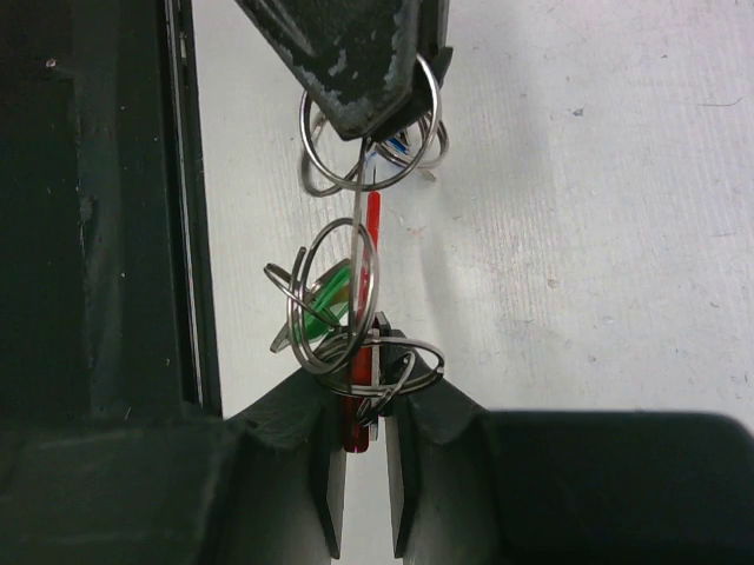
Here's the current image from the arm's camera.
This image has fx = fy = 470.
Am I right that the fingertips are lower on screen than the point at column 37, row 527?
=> No.
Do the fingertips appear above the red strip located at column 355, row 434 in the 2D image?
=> Yes.
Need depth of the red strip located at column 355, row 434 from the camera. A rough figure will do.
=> Estimated at 11 cm.
